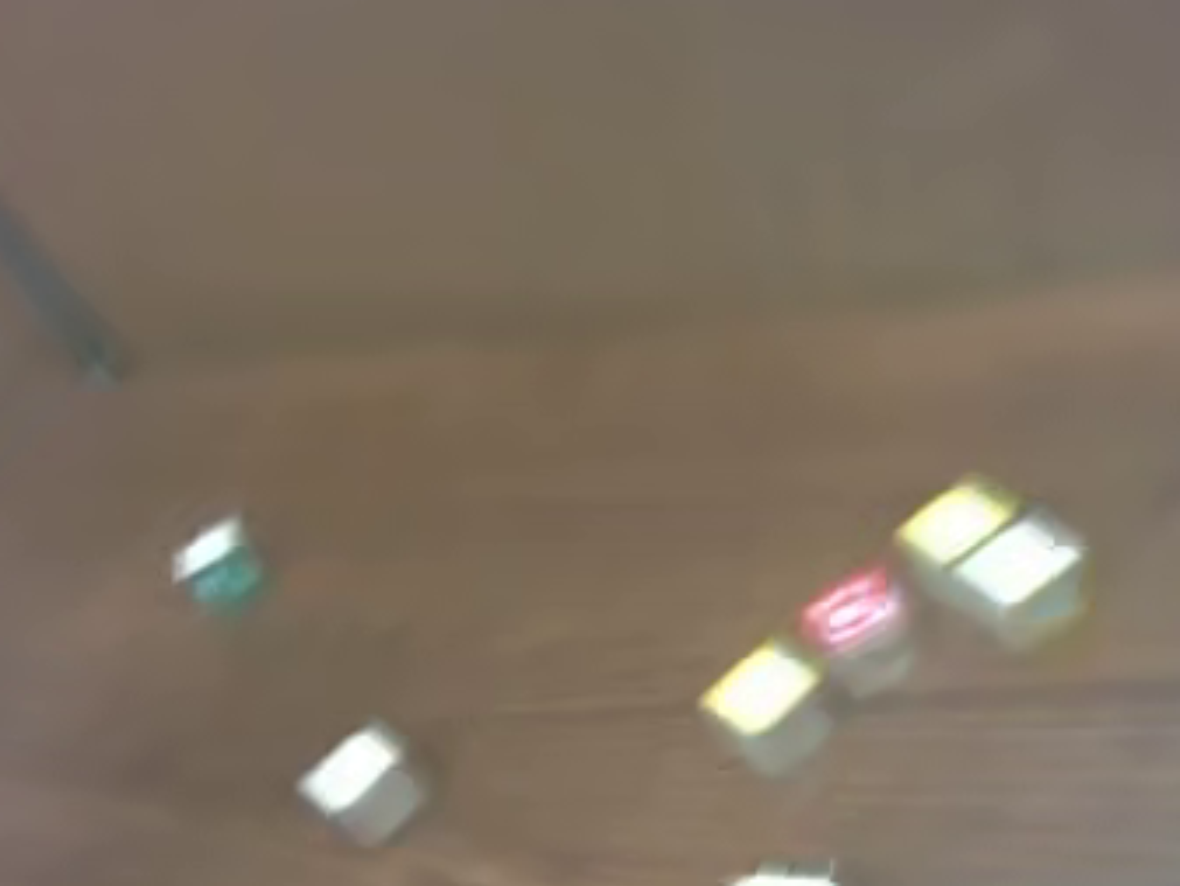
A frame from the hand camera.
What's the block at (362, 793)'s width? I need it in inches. ~1.5 inches
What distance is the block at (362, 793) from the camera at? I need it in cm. ~45.1 centimetres
